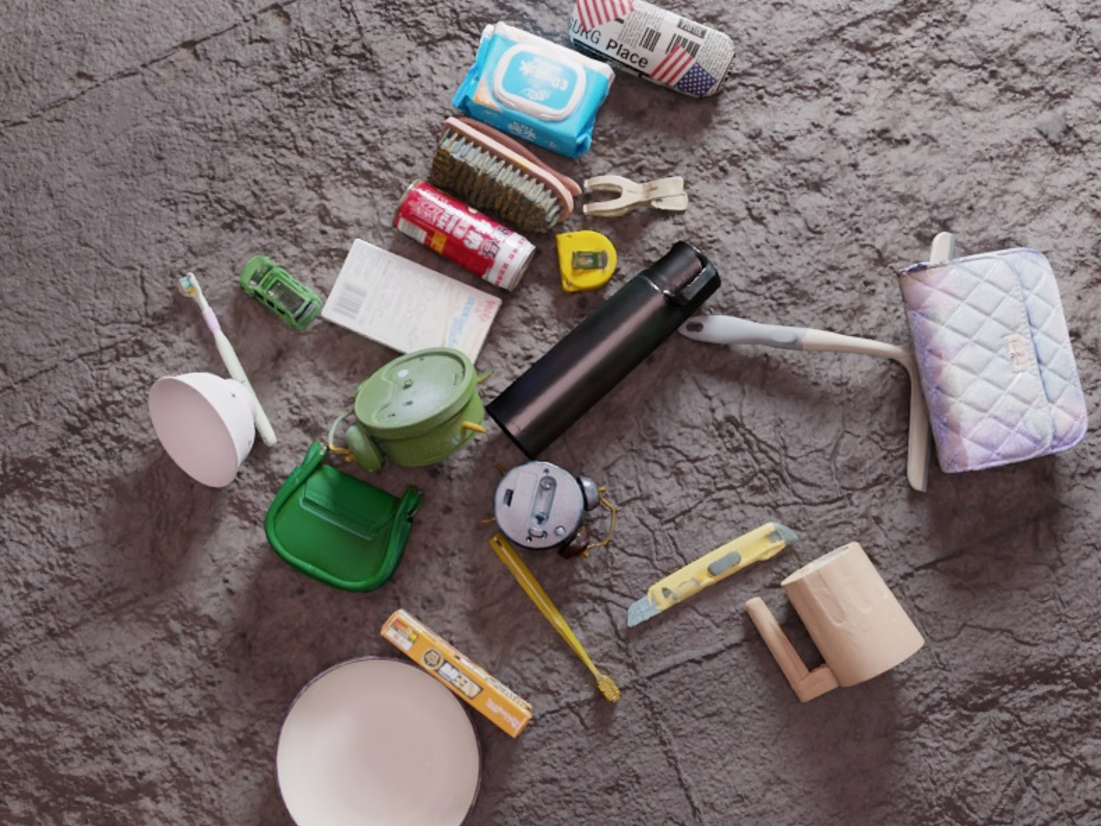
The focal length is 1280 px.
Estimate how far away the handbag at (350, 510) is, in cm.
120.3
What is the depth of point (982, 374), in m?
1.115
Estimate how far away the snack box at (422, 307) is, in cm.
123.8
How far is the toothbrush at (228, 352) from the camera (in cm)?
125.5
